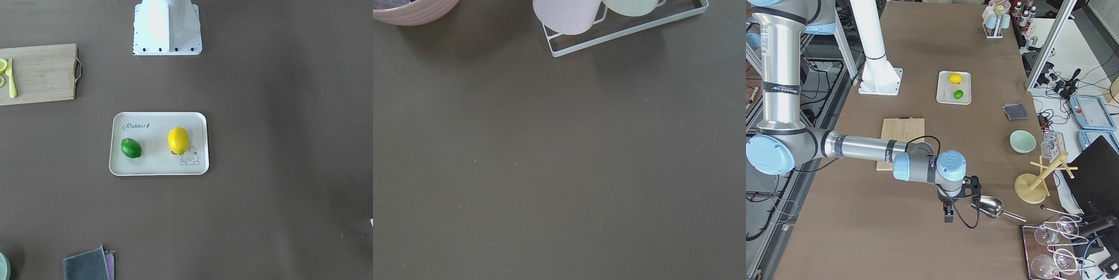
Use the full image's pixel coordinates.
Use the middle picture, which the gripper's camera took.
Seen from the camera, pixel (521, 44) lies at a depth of 44 centimeters.
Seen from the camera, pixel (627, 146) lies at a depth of 41 centimeters.
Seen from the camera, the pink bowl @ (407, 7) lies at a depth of 38 centimeters.
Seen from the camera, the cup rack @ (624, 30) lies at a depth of 43 centimeters.
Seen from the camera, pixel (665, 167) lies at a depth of 40 centimeters.
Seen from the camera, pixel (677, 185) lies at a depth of 39 centimeters.
